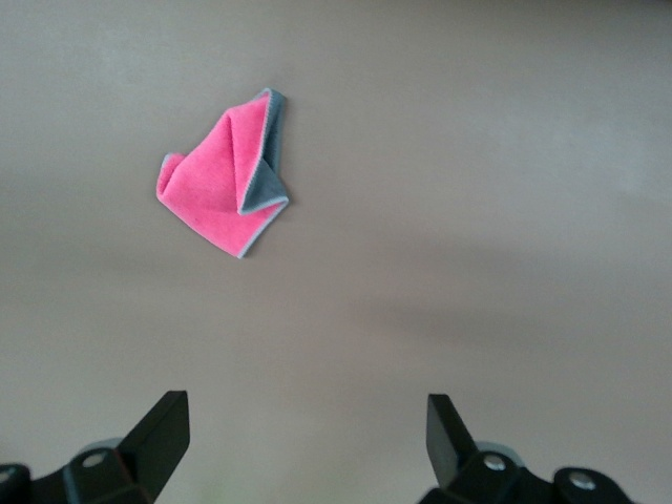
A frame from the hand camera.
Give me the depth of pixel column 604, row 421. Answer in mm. About 616 mm.
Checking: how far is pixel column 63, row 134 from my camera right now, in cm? Maybe 49.1 cm.
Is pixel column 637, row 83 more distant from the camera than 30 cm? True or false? True.
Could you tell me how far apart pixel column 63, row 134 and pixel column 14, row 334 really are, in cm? Somewhere around 28.7 cm.
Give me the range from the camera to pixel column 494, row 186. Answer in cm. Depth: 52.0 cm.
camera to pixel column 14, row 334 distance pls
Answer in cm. 55.5 cm.
